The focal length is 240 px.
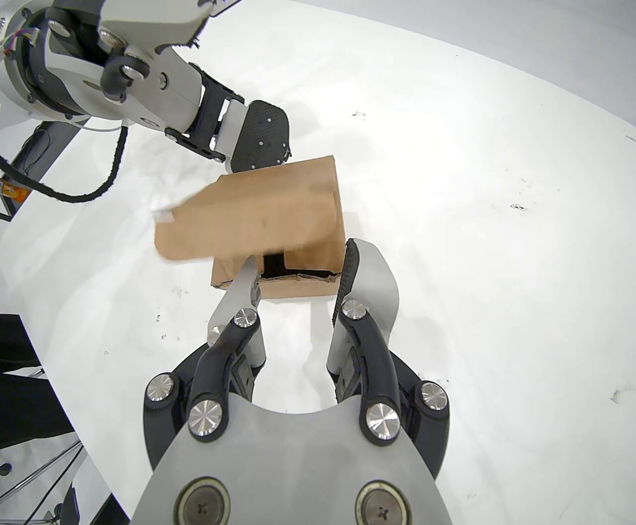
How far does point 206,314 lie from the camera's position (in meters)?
0.235

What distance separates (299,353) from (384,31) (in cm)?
37.5

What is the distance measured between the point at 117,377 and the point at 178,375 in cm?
24.0

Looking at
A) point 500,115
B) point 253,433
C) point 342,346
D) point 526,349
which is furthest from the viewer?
point 500,115

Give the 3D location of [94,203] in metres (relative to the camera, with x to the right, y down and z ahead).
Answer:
(-0.280, -0.069, 0.315)

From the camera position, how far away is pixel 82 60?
0.095 meters

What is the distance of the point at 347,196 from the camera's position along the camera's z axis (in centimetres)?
23.0

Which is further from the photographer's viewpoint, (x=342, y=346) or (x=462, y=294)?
(x=462, y=294)

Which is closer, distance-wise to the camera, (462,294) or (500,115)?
(462,294)

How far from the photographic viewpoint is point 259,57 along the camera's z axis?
0.306 meters

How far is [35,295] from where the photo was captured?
0.302m

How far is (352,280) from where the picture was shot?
0.329ft

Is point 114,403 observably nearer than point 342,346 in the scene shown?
No

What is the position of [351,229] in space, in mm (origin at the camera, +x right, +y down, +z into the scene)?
(44, -23, 221)

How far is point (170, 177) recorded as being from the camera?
0.291 m

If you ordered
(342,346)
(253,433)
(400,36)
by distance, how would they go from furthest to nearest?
(400,36) > (342,346) > (253,433)

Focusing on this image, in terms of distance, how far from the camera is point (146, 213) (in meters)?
0.286

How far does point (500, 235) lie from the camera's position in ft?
0.621

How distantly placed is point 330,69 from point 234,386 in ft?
1.097

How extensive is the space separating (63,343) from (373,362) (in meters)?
0.370

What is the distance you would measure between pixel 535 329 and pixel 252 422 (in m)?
0.221

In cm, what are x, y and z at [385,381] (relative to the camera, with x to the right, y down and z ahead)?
(2.2, 3.4, 6.3)

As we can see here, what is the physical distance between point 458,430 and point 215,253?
0.689 feet
